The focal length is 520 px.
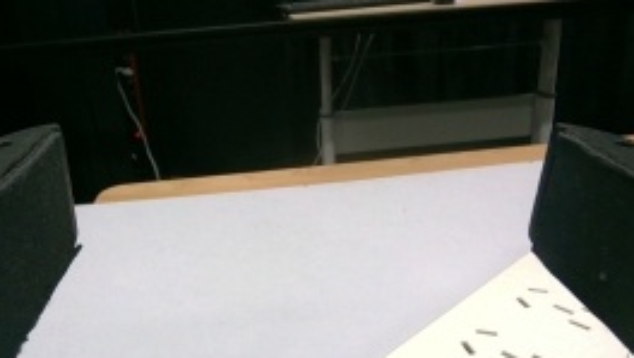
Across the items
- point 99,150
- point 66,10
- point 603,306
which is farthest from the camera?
point 99,150

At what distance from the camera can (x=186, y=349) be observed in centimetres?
25.3

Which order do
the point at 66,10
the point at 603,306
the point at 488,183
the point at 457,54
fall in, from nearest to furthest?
the point at 603,306
the point at 488,183
the point at 66,10
the point at 457,54

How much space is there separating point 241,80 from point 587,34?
1449mm

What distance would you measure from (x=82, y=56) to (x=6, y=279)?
116.5cm

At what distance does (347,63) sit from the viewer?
7.489 ft

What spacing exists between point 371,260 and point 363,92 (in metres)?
2.055

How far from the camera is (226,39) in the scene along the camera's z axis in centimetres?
113.0

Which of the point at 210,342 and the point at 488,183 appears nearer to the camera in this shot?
the point at 210,342

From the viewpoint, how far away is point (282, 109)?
219.2 centimetres

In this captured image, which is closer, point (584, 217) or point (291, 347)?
point (584, 217)

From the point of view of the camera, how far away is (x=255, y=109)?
218.3 cm

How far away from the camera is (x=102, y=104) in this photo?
4.786ft

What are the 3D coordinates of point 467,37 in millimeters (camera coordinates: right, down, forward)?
(632, -605, 2280)

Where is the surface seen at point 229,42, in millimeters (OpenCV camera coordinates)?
(-196, -303, 1133)

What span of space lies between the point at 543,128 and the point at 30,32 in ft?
5.530

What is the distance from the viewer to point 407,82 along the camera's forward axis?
91.73 inches

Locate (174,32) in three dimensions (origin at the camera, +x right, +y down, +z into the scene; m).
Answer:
(-0.313, -0.321, 1.106)

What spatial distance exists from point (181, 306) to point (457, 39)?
86.69 inches

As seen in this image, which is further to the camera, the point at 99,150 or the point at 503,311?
the point at 99,150

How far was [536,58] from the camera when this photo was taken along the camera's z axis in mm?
2327

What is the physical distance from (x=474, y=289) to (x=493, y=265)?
0.031 meters

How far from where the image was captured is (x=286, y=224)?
15.20 inches
